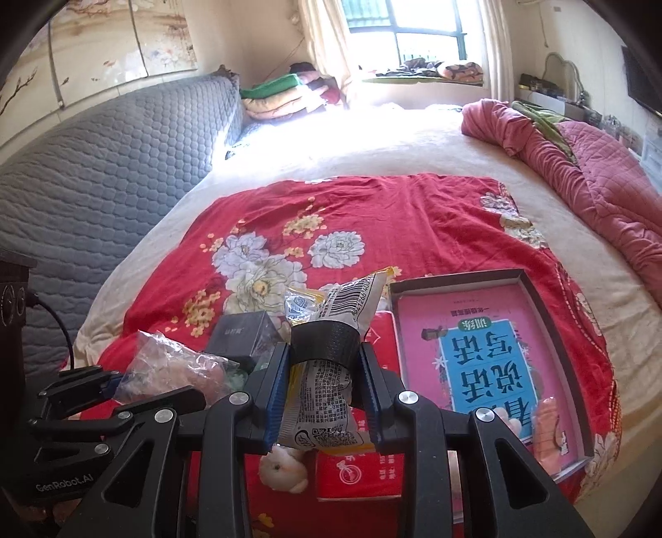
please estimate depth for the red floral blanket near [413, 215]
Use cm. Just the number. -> 49.0
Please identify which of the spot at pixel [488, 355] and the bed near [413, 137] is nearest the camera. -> spot at pixel [488, 355]
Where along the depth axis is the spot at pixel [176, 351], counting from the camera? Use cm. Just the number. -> 12.8
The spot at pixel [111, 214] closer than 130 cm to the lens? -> Yes
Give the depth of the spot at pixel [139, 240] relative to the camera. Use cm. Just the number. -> 69.9
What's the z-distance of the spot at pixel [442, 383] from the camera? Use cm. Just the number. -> 25.4
